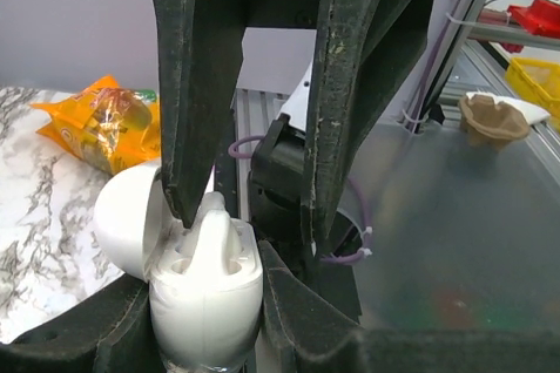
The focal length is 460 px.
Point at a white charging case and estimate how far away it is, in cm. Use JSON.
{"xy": [202, 270], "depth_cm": 8.9}
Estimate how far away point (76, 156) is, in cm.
58.8
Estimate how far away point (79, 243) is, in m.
0.495
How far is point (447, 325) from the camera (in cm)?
48.7
